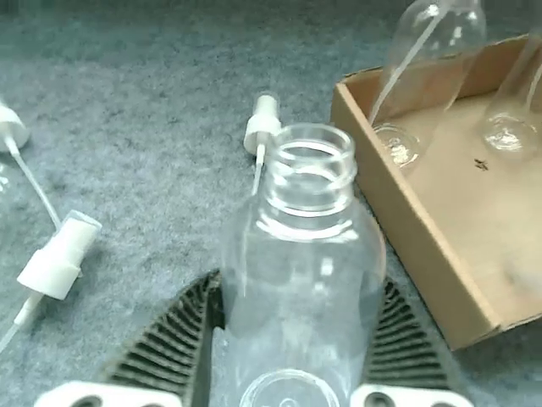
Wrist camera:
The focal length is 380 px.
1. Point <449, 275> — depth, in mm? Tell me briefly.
Point <449, 275> appears at a camera distance of 170 mm.
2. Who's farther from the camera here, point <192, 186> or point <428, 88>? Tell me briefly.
Comparing point <192, 186> with point <428, 88>, the object at greater depth is point <192, 186>.
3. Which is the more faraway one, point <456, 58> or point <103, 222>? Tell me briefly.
Of the two, point <456, 58> and point <103, 222>, the farther is point <103, 222>.
